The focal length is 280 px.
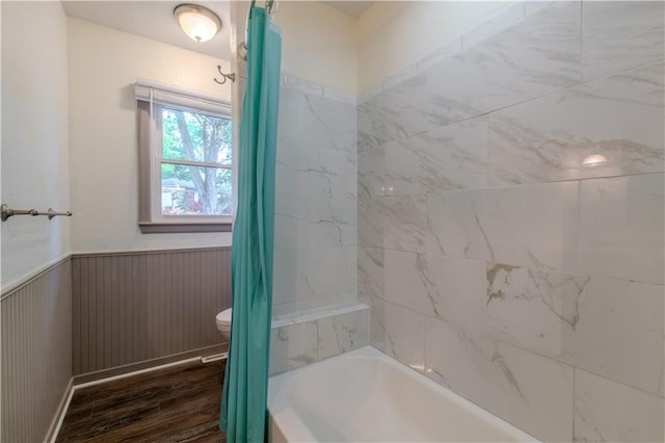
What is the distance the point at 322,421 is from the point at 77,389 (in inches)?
73.4

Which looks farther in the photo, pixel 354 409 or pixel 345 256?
pixel 345 256

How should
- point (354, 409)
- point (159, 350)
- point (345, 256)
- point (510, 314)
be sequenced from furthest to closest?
point (159, 350), point (345, 256), point (354, 409), point (510, 314)

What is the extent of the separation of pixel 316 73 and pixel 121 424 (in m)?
2.34

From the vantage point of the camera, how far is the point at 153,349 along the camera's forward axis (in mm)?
2227

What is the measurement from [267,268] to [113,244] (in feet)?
5.45

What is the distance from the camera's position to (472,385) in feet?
3.79

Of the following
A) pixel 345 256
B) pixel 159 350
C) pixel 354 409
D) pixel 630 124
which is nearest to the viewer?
pixel 630 124

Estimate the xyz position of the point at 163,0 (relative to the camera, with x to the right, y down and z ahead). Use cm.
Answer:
(-110, -143, 182)

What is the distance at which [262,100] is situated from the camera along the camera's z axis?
1178 mm

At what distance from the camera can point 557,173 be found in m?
0.90

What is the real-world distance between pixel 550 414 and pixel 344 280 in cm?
106

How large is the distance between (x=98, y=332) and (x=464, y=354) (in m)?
2.45

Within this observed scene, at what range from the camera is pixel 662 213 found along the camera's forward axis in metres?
0.71

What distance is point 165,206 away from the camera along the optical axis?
91.6 inches

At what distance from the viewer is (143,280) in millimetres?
2199

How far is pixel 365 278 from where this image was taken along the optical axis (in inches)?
67.6

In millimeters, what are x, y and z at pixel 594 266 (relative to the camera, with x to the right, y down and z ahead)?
(773, 133, 828)

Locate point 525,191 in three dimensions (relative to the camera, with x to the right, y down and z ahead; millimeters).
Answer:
(675, -104, 983)

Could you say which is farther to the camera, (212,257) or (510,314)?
(212,257)

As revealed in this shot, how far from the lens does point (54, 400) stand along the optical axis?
1.58 meters

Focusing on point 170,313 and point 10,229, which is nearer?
point 10,229

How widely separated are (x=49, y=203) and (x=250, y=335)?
1363 mm
